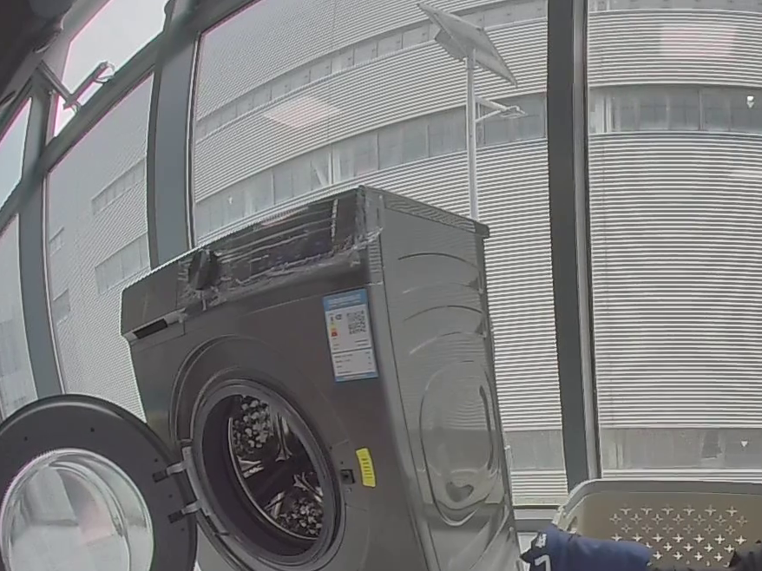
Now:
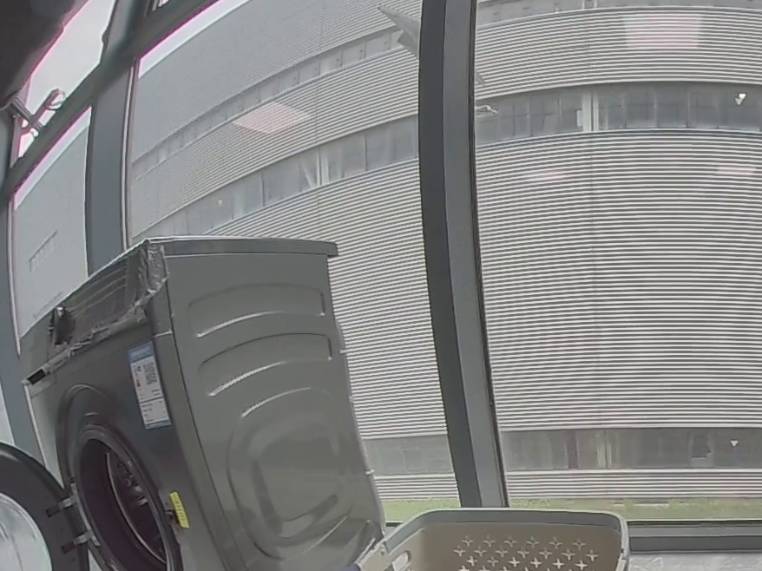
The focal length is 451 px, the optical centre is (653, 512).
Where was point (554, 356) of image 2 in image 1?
[657, 348]
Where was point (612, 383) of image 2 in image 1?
[709, 375]
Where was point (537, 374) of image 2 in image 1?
[640, 364]
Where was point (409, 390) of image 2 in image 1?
[512, 375]
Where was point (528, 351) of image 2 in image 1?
[633, 343]
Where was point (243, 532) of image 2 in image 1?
[427, 493]
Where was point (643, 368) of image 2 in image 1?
[738, 362]
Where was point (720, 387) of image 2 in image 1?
out of view
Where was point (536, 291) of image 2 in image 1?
[644, 287]
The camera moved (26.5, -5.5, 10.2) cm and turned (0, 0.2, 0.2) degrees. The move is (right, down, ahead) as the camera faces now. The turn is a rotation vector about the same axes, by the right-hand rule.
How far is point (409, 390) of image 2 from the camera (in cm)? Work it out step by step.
Same point in image 1: (512, 375)
Lens distortion: too large to triangulate
Depth by eye ≈ 114.3 cm
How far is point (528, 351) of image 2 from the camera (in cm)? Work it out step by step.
Same point in image 1: (633, 343)
Lens distortion: too large to triangulate
Depth by eye ≈ 112.7 cm
